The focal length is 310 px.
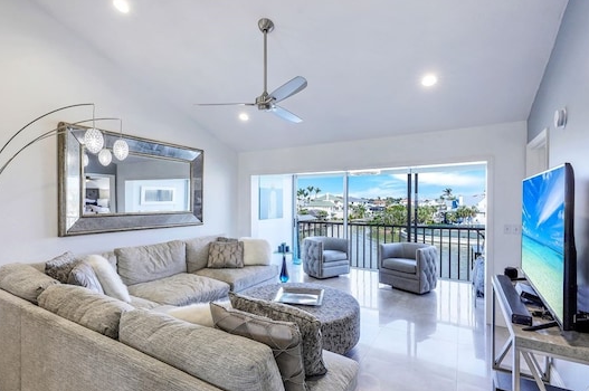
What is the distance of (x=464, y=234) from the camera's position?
231 inches

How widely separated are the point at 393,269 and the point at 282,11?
3.86 meters

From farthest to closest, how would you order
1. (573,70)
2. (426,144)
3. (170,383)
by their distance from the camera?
(426,144) > (573,70) > (170,383)

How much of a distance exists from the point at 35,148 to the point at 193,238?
2240 millimetres

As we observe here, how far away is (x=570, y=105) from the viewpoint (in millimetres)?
2252

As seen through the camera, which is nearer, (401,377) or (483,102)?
(401,377)

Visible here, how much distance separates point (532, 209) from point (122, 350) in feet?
8.00

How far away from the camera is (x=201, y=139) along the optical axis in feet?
16.1

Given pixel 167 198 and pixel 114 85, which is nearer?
pixel 114 85

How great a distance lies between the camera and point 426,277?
4584 mm

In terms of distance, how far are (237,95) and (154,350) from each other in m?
3.28

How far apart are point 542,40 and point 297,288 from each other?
121 inches

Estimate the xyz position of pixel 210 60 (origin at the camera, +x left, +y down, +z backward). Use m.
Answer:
(0.93, -1.47, -3.39)

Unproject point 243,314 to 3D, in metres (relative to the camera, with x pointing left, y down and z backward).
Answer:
(0.24, 0.55, -1.38)

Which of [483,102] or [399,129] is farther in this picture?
[399,129]

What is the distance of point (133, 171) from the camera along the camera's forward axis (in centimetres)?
393

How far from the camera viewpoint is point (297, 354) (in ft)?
4.32

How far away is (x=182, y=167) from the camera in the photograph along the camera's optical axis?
4590 millimetres

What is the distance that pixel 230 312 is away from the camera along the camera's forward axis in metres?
1.39

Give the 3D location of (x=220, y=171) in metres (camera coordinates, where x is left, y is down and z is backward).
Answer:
(1.31, -0.41, -5.34)

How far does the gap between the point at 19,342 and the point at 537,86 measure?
478 centimetres

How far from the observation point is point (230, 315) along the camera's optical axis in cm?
137

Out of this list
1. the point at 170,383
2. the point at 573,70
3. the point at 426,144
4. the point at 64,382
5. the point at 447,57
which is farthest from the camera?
the point at 426,144
